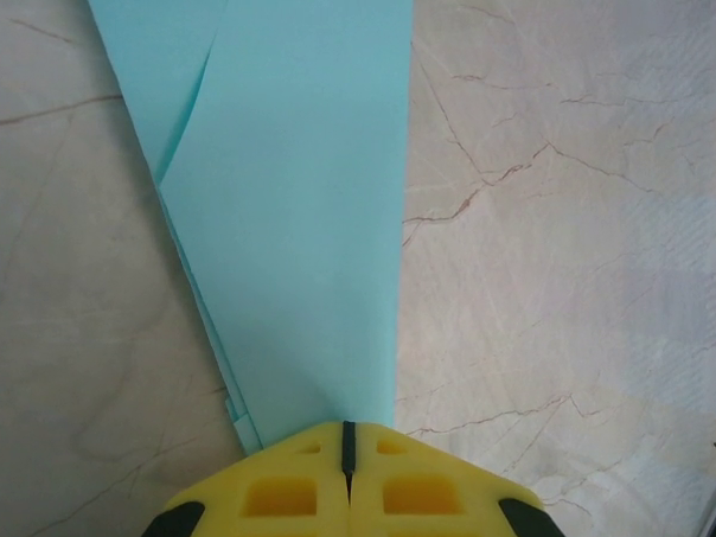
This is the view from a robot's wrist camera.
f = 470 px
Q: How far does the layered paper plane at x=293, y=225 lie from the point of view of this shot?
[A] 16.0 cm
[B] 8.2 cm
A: [B] 8.2 cm
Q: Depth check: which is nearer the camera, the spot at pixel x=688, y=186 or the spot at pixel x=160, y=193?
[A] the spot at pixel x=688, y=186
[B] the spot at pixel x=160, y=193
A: [B] the spot at pixel x=160, y=193
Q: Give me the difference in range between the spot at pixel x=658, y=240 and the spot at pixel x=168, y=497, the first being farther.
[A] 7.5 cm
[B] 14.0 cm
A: [B] 14.0 cm
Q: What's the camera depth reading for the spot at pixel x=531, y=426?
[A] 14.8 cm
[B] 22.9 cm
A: [A] 14.8 cm
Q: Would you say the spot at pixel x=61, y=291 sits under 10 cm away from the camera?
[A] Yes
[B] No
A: [A] Yes
